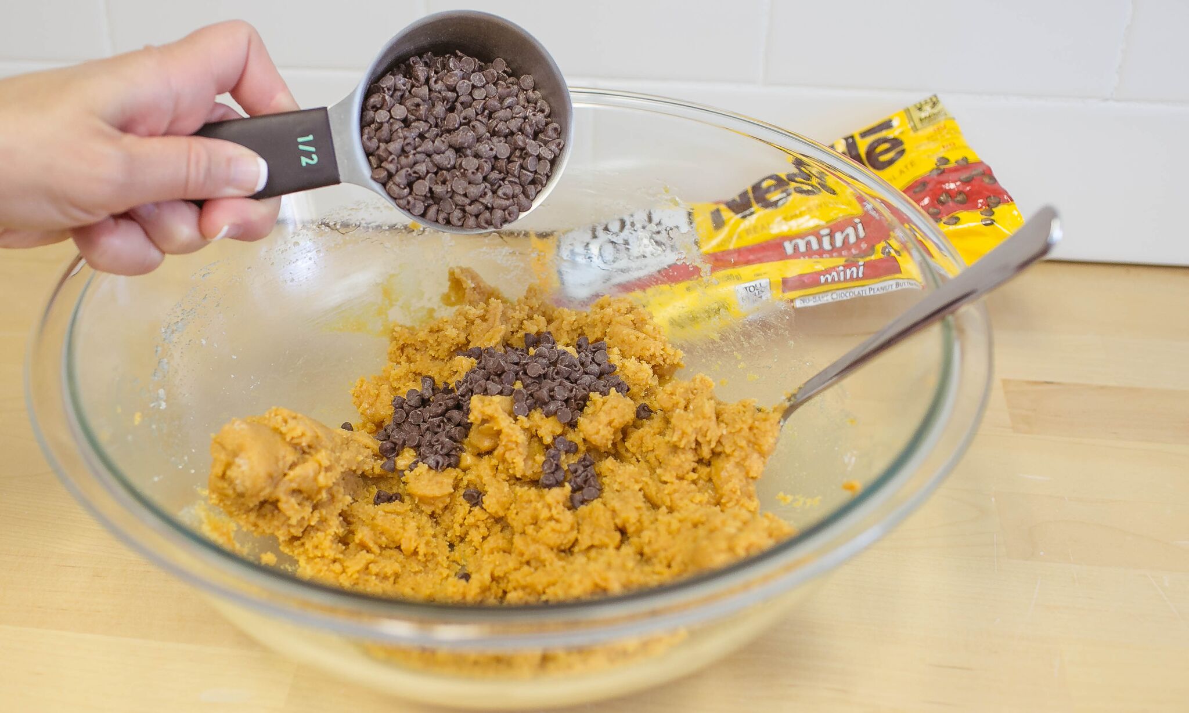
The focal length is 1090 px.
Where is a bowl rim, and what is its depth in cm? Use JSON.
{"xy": [540, 616], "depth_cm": 27.3}
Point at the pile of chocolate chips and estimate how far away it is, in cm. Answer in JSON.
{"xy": [500, 377], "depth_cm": 41.8}
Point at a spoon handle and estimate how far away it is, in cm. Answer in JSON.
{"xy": [946, 299], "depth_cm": 32.6}
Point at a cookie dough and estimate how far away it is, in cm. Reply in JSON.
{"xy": [509, 461], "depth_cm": 39.1}
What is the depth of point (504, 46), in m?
0.395
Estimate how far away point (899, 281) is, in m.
0.395
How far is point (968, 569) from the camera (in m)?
0.396
